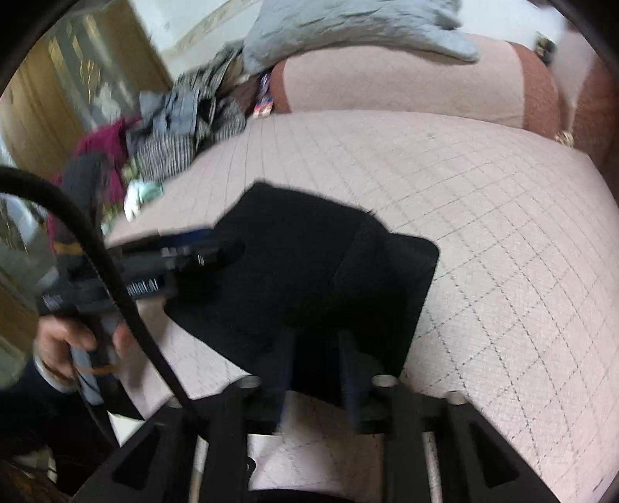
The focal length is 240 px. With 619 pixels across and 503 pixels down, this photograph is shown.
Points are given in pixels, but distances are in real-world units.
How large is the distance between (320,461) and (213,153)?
2.073 ft

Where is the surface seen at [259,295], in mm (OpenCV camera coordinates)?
(-33, 29, 154)

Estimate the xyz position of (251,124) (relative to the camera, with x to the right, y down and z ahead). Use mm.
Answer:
(-172, -385, 633)

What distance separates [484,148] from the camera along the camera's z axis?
0.269 meters

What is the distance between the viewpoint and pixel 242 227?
0.193 metres

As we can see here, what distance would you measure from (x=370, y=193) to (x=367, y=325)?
0.176 m

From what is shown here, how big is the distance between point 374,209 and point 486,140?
10.49 inches

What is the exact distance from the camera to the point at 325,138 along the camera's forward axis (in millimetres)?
396

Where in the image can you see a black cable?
(114, 279)

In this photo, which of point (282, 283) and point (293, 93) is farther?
point (293, 93)

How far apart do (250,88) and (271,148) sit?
40.2 cm

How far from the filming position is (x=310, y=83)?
0.540 m

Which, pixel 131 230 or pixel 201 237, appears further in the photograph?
pixel 131 230

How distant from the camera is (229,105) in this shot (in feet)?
2.003

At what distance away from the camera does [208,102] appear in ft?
1.790

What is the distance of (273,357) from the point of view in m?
0.087

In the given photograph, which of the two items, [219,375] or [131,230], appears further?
[131,230]

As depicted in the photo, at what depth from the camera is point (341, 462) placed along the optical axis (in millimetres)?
109
